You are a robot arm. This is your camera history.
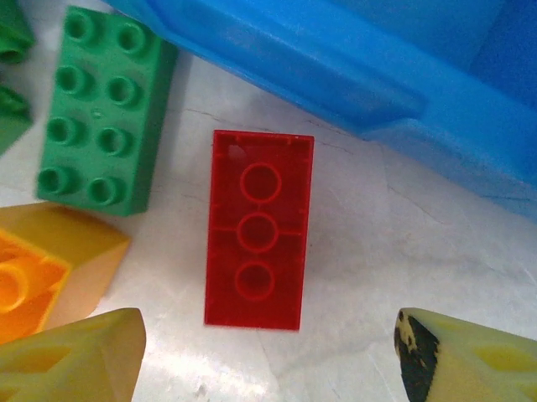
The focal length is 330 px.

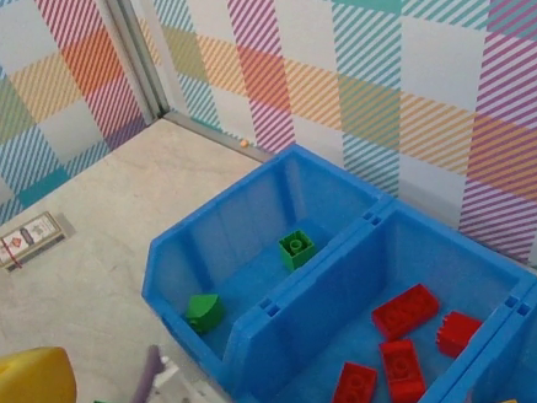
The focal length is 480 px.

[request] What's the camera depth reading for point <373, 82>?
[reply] about 0.547m
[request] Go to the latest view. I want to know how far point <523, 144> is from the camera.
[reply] about 0.460m
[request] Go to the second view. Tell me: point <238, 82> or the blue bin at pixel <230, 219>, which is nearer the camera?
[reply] the blue bin at pixel <230, 219>
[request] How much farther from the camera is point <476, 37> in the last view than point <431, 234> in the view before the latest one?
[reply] 0.298m
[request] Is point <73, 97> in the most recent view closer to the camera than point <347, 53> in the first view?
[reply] no
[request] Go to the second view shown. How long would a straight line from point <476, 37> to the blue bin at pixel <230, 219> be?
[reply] about 0.315m
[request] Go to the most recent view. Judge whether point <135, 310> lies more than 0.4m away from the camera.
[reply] yes
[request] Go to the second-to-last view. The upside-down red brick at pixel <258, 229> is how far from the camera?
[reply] about 0.107m
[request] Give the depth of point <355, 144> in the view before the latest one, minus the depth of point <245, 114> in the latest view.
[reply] -0.641m
